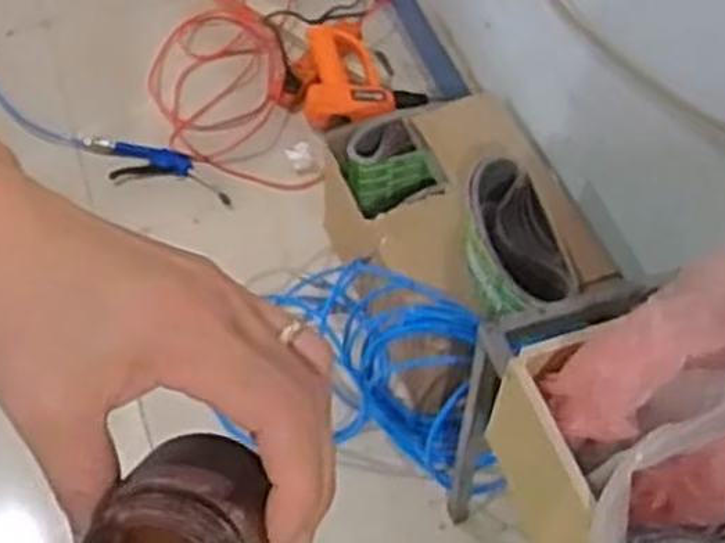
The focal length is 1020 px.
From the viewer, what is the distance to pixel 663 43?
4.215 feet

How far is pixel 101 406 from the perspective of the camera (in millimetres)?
329

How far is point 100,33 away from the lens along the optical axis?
2.041 metres

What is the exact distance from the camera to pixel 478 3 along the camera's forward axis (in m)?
1.611

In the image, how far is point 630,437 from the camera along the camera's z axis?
0.769 metres

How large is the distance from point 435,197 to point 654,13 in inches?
15.53

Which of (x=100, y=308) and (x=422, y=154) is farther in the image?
(x=422, y=154)

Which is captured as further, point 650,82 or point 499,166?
point 499,166

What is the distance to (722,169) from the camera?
1.237m

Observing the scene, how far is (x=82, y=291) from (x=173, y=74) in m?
1.679

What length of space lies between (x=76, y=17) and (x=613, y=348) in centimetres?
163.0

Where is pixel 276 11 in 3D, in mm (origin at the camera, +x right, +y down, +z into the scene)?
(-168, -510, 1996)

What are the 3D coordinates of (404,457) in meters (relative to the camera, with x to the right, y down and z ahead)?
(0.059, 0.264, 1.436)

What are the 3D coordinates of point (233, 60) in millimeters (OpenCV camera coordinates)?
(-241, -396, 1906)

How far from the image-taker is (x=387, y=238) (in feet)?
4.950

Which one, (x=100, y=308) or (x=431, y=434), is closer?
(x=100, y=308)

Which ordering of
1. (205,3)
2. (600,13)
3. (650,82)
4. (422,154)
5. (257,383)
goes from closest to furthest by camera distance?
(257,383)
(650,82)
(600,13)
(422,154)
(205,3)

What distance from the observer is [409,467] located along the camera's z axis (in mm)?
1425

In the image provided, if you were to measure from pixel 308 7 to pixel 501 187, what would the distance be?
0.804 meters

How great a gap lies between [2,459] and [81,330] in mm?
1249

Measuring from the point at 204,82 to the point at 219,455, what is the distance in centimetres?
164.2

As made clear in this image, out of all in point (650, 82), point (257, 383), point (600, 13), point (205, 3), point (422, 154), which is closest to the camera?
point (257, 383)

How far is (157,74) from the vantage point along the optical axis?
6.402 feet
